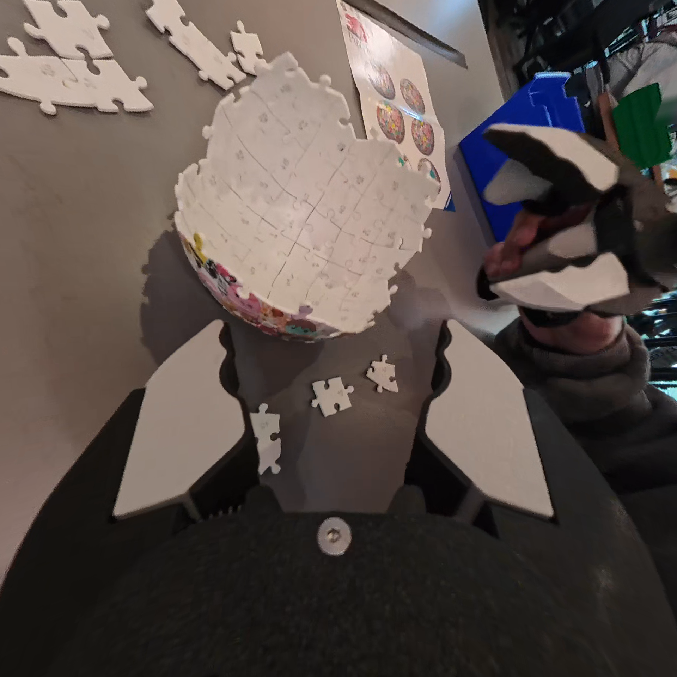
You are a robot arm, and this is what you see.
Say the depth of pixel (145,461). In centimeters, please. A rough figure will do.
6
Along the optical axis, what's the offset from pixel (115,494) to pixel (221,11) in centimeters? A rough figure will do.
15
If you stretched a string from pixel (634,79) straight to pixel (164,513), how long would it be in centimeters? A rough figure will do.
237
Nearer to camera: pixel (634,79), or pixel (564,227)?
pixel (564,227)
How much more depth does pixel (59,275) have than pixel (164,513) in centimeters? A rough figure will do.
8
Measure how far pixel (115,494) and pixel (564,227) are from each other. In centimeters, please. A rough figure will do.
28
